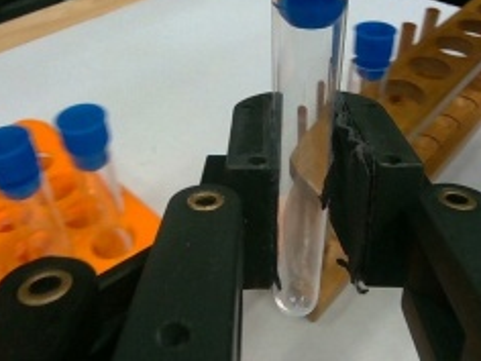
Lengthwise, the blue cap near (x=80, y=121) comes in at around 2.3 centimetres.
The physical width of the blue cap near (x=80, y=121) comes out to 1.3 centimetres.
